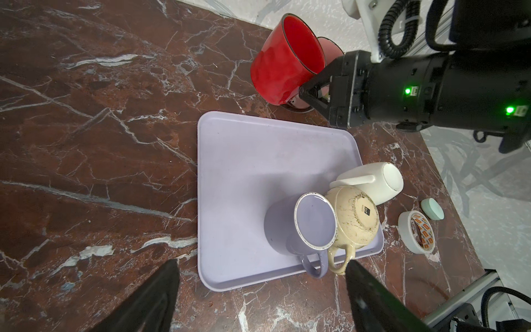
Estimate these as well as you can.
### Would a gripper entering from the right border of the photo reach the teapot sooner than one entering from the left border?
Yes

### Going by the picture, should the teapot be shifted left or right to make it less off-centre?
Left

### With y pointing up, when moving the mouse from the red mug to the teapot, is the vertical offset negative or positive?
Negative

